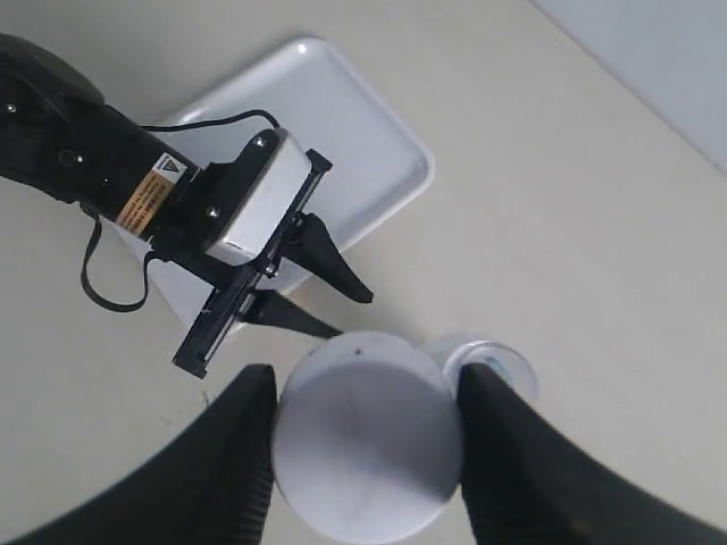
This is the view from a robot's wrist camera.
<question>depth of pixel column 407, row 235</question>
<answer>about 48.7 centimetres</answer>
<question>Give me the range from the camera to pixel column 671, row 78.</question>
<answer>about 49.9 centimetres</answer>
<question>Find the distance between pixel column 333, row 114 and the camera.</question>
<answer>about 52.0 centimetres</answer>
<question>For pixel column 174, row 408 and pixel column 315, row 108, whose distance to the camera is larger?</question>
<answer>pixel column 315, row 108</answer>
